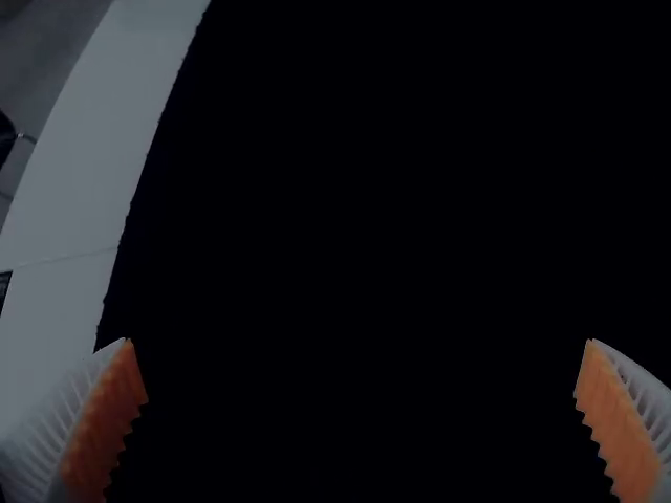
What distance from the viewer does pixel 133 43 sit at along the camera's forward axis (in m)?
0.528

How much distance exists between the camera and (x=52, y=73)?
2.245m

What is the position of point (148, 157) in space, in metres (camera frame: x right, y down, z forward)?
(-0.159, -0.076, 0.390)

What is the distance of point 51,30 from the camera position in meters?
2.625

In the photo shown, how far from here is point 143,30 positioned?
21.08 inches

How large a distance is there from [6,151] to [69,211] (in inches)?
39.43

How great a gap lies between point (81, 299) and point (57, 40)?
2869 mm

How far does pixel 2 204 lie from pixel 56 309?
1784 millimetres

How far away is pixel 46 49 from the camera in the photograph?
2481 mm

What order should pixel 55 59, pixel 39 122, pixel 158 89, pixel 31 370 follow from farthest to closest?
pixel 55 59, pixel 39 122, pixel 158 89, pixel 31 370

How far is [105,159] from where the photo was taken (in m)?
0.433

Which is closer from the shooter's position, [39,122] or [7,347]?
[7,347]

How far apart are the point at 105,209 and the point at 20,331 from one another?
0.122 metres

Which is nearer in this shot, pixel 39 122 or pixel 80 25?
pixel 39 122

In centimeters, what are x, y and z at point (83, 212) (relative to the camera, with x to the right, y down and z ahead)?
(-22.6, -4.0, 40.9)

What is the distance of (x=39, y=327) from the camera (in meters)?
0.365

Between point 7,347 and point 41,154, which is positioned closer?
point 7,347

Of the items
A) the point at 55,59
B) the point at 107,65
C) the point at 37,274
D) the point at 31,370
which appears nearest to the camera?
the point at 31,370

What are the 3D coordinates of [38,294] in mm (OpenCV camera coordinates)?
(-256, 26, 383)

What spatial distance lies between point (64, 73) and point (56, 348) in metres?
2.363

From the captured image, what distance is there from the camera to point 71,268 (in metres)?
0.383

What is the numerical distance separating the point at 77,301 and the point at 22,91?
2655 millimetres

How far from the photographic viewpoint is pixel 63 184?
44.0cm
